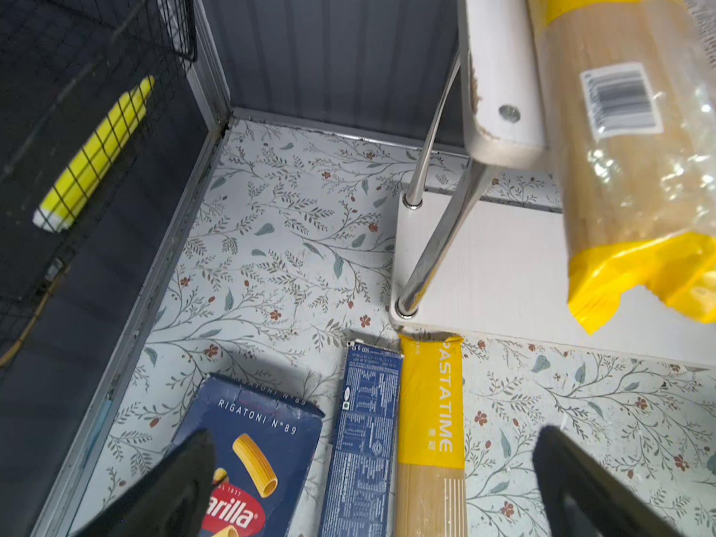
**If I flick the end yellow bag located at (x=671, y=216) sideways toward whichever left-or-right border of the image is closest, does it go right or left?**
right

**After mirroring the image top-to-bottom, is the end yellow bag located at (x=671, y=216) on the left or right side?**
right

